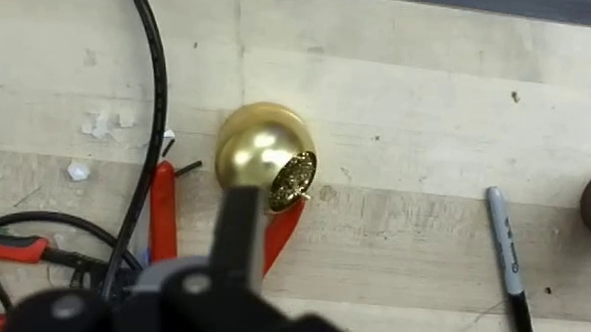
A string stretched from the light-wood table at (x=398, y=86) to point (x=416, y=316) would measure 0.18 metres.
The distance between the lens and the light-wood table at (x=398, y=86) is 0.52 metres.
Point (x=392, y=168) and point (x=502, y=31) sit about 0.13 metres from each other.
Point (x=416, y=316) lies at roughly 0.57 metres from the camera.
